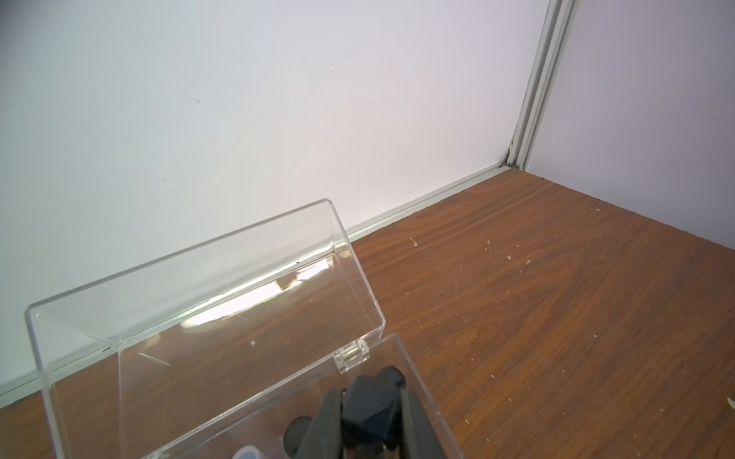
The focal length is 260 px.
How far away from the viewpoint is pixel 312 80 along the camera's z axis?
0.293m

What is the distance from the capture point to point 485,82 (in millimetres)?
405

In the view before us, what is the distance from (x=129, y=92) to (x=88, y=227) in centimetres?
13.6

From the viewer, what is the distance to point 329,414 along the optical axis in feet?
0.254

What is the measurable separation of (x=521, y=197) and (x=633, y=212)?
16.2 centimetres

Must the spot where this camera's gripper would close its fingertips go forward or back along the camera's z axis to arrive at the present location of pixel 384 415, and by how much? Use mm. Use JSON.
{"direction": "back", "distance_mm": 22}

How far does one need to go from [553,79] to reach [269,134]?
0.463 metres

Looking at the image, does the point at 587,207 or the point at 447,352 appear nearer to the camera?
the point at 447,352

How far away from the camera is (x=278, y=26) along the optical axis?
0.832 feet

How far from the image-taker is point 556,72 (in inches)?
16.67

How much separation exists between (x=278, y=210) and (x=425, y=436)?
1.097 feet

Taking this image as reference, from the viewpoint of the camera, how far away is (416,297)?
11.99 inches

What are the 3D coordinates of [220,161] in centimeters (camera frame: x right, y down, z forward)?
(-16.6, -9.3, 29.0)

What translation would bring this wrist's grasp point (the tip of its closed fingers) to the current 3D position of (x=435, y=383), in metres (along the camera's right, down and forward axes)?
(0.061, 0.062, 0.139)

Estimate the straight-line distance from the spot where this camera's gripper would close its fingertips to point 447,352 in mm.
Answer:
182

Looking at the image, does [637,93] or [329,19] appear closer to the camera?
[329,19]

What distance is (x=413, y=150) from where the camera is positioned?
1.352 feet

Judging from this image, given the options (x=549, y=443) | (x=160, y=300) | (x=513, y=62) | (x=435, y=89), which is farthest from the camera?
(x=513, y=62)

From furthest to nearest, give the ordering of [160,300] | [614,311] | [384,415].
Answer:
[160,300]
[614,311]
[384,415]

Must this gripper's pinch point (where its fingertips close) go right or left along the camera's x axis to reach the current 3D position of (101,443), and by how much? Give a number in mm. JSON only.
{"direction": "left", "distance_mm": 239}

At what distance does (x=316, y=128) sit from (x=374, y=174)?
0.115 m

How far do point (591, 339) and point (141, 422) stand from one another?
0.433 m

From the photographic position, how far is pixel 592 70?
1.270 ft

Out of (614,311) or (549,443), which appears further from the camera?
(614,311)

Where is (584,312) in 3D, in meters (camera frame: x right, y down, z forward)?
(0.226, 0.061, 0.270)

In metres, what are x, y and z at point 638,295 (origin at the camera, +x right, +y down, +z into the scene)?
(0.293, 0.045, 0.279)

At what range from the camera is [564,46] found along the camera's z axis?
1.319 feet
